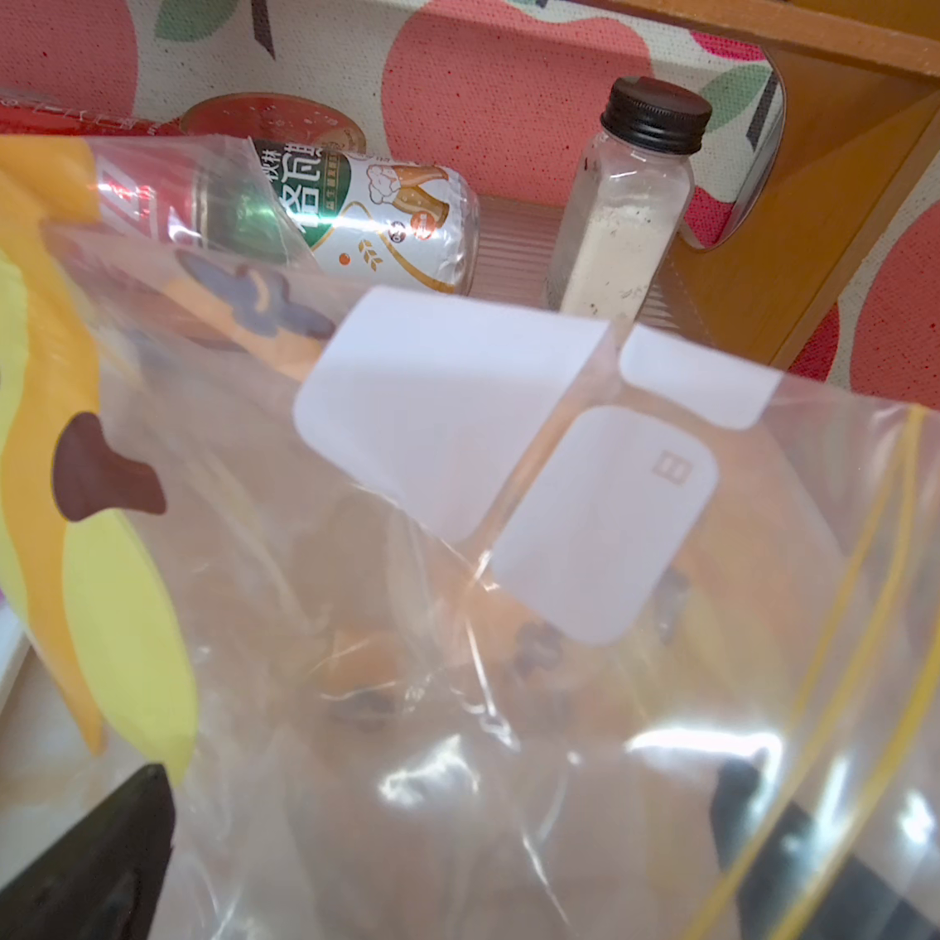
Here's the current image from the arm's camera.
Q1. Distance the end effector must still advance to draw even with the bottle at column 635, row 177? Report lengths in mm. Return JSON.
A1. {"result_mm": 202}

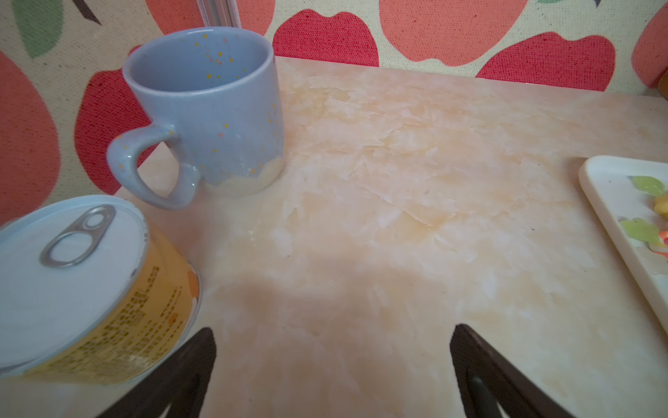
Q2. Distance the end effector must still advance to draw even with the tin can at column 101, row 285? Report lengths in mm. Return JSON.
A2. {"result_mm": 12}

